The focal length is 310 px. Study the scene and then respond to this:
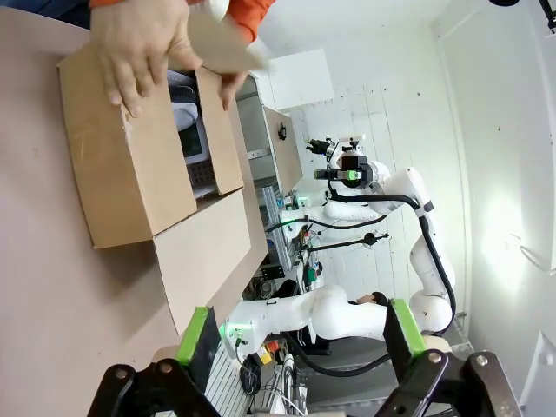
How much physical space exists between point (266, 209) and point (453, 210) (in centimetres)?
242.4

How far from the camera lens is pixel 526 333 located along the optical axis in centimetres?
219.4

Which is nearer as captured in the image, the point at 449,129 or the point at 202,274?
the point at 202,274

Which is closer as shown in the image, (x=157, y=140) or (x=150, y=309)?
(x=157, y=140)

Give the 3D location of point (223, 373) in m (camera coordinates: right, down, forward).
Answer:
(-0.185, 0.454, 0.875)

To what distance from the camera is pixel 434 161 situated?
3224 millimetres

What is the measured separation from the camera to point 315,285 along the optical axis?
2.550m

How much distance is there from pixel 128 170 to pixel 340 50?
3.459 metres

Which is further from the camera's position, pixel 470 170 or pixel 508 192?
pixel 470 170

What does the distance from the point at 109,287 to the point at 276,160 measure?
5.780ft

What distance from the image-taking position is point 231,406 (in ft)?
2.825

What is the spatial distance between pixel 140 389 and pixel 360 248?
148.14 inches

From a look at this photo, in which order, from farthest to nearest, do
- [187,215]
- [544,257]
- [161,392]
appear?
[544,257]
[187,215]
[161,392]

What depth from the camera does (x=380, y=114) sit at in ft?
10.610

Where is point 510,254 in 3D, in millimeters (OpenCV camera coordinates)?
(2152, 290, 2445)

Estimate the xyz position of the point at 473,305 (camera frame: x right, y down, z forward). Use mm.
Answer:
(2435, 1044, 3461)

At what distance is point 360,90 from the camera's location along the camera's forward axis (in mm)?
3201

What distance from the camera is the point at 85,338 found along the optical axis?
301 millimetres

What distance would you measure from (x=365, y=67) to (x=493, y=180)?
1816 millimetres

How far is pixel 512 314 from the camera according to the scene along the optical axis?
97.52 inches

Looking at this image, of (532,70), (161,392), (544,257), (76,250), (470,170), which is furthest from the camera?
(470,170)

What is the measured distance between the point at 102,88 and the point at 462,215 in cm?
377.4

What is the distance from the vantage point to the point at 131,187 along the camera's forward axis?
1.023ft
